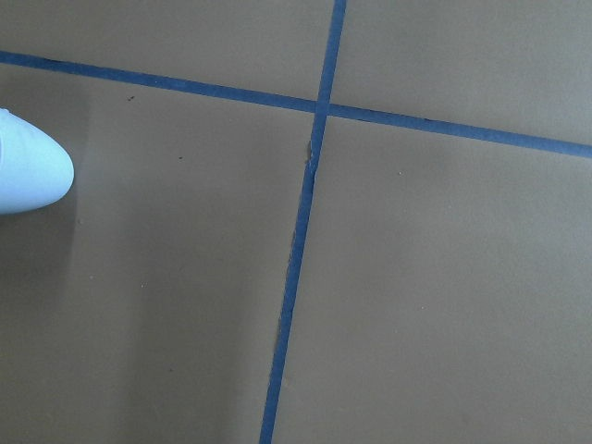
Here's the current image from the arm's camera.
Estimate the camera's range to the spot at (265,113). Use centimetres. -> 35.7 cm
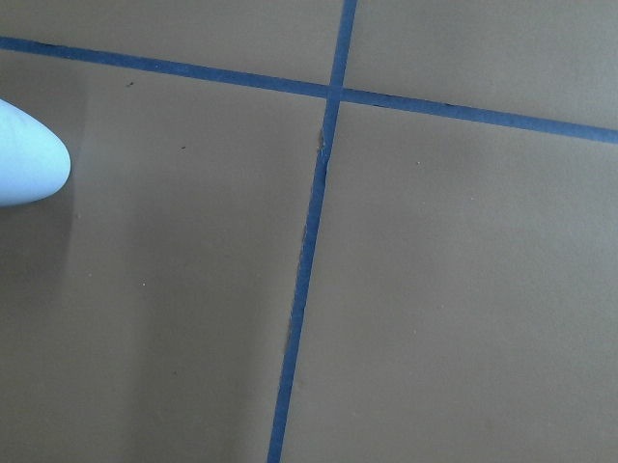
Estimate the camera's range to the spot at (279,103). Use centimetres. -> 34.8 cm
